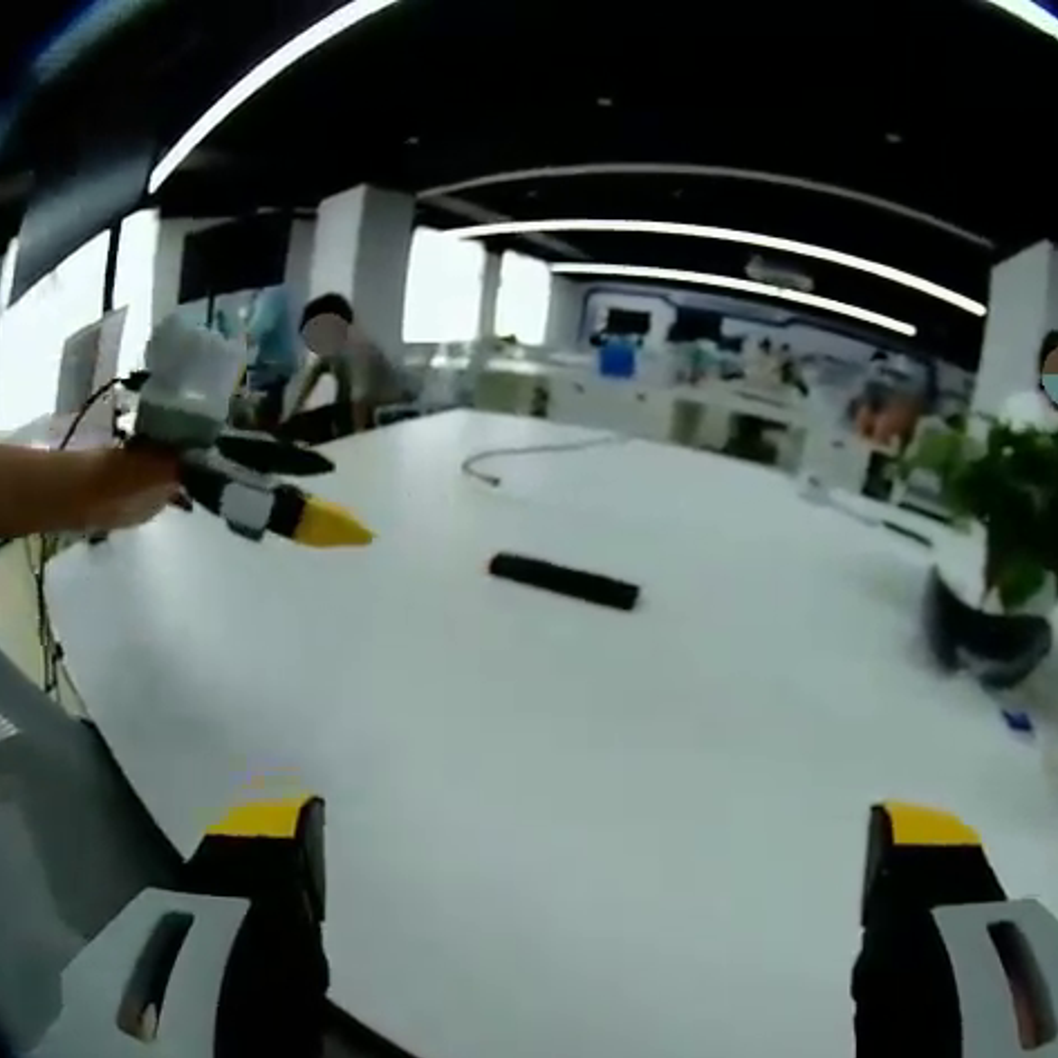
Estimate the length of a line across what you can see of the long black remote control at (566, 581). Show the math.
Actual span ≈ 14.9 cm
Edge pixels: (492, 562), (637, 599)
Apparent span = √((637 − 492)² + (599 − 562)²) = 150 px
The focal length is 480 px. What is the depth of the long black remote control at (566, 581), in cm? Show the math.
Depth = focal length × actual span / apparent span = 480 × 14.9 / 150 = 47.7 cm
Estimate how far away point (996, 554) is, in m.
0.397
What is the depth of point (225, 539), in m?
0.465
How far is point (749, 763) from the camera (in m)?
0.285
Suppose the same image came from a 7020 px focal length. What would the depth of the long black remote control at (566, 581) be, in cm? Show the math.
Depth = focal length × actual span / apparent span = 7020 × 14.9 / 150 = 697.3 cm
